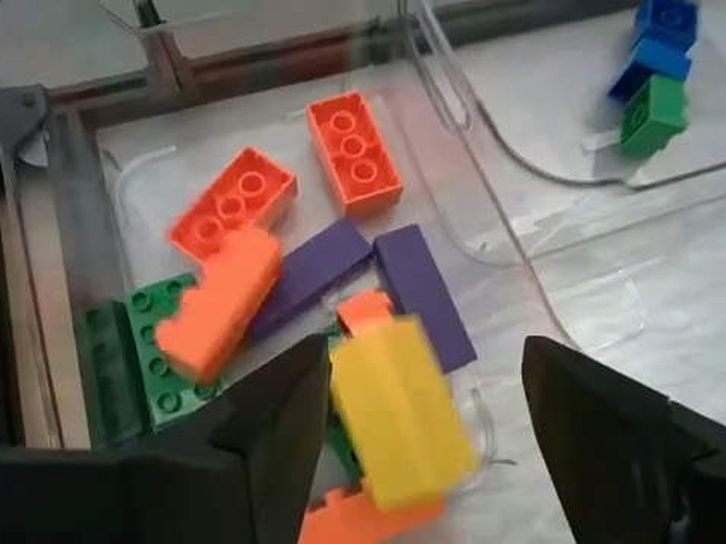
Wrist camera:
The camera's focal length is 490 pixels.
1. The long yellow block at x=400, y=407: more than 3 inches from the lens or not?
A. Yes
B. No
A
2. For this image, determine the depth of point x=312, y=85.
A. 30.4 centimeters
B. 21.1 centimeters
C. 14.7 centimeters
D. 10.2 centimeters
A
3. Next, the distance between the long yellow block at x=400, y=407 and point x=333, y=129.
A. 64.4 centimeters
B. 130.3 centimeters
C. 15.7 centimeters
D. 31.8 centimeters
C
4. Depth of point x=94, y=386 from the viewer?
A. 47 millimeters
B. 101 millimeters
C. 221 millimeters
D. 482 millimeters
C
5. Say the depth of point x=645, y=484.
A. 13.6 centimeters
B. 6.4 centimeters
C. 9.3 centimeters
B
